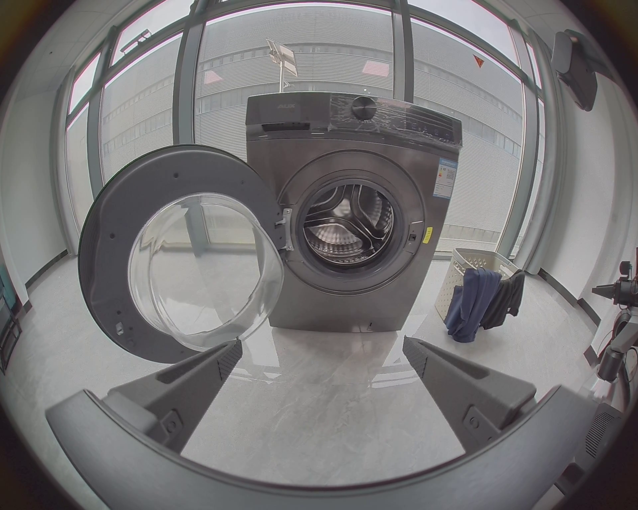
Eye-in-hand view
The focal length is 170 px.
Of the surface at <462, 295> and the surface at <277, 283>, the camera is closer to the surface at <277, 283>.
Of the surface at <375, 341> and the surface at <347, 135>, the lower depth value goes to the surface at <347, 135>.
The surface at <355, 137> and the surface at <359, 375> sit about 74.9 centimetres from each other.
